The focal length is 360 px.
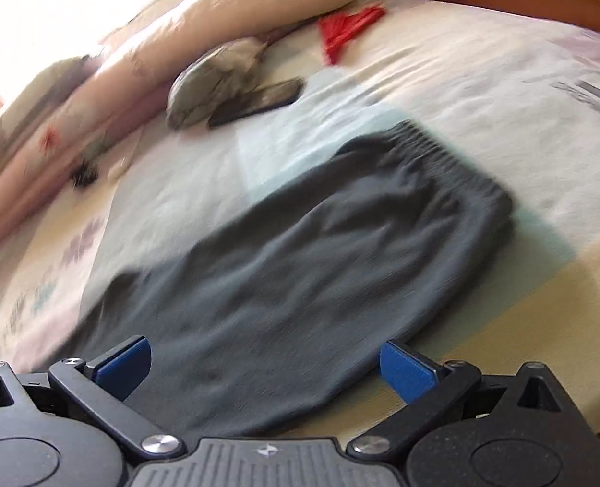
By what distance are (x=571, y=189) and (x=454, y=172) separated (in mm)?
82

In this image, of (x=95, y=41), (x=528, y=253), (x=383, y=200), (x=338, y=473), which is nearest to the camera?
(x=338, y=473)

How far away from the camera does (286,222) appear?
0.27 meters

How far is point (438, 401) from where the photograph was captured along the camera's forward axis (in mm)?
71

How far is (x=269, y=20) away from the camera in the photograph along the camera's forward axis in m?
0.74

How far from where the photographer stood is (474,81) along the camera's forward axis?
0.30 m

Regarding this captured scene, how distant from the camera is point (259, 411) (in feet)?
0.58

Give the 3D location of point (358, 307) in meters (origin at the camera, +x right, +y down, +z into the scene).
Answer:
(0.033, 0.035, 0.194)

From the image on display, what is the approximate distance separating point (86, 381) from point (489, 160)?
0.26m

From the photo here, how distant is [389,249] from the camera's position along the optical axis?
208 millimetres

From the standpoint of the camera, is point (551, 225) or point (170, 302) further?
point (170, 302)

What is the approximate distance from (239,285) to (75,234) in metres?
0.47

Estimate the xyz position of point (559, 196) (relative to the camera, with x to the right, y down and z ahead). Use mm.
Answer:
(162, -31, 178)

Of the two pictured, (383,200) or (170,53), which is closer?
(383,200)

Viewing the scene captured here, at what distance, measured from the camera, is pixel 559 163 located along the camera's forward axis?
0.19m

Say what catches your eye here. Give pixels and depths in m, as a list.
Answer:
- waistband (447, 153): 0.212 m
- trousers (304, 274): 0.228 m

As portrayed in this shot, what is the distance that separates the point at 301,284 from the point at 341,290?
2.9 centimetres

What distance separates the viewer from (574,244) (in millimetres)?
156
